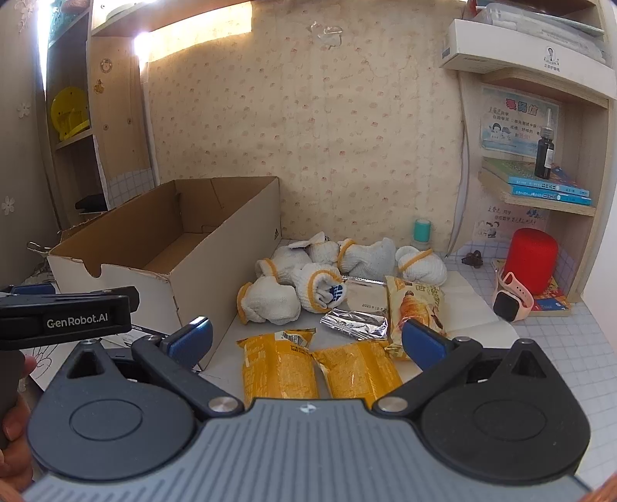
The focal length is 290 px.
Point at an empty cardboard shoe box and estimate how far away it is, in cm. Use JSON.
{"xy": [116, 278], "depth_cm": 22.7}
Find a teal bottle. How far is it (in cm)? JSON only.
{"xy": [422, 230], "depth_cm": 43.6}
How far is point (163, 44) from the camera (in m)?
0.40
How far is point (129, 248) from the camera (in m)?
0.41
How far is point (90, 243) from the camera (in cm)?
32.7
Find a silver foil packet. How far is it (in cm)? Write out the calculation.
Location: (355, 323)
Edges: (352, 336), (355, 311)
Span in the image = √((355 - 352)² + (336 - 311)²) = 25 px
True span ≈ 2.8 cm
Depth = focal length × true span / span in the image = 290 × 2.8 / 25 = 32.5 cm
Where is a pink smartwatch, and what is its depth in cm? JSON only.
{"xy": [511, 299], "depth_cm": 28.9}
